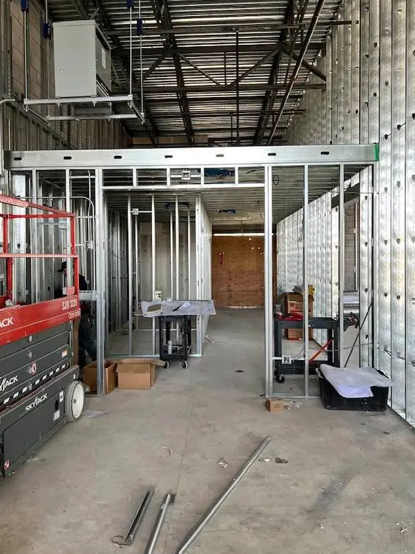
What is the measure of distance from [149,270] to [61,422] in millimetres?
8562

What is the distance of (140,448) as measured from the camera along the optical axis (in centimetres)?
394

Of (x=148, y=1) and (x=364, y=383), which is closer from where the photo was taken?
(x=364, y=383)

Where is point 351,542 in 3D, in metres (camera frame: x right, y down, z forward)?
(0.90, 1.67, 2.62)

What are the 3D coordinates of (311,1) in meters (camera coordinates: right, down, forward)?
(1.76, -4.66, 6.72)

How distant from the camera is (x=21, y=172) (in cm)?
547

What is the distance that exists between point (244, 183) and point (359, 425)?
320cm

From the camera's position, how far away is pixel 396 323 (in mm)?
4901

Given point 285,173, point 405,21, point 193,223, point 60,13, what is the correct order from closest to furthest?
point 405,21 → point 285,173 → point 60,13 → point 193,223

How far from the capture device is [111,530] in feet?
8.89

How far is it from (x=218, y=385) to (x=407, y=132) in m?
4.09

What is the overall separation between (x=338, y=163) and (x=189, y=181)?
99.3 inches

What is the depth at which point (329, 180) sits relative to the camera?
627 centimetres

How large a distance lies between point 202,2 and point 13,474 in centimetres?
704

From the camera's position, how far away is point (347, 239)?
11.0 metres

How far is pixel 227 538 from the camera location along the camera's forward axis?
2.64 meters

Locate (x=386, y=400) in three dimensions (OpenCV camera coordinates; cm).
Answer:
(209, 144, 482)

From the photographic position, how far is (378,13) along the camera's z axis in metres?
5.16

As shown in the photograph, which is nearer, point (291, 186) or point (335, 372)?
point (335, 372)

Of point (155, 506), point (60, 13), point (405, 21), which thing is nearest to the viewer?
point (155, 506)

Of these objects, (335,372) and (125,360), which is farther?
(125,360)

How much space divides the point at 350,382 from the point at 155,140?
33.5 feet

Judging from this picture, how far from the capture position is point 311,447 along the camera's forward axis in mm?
3958
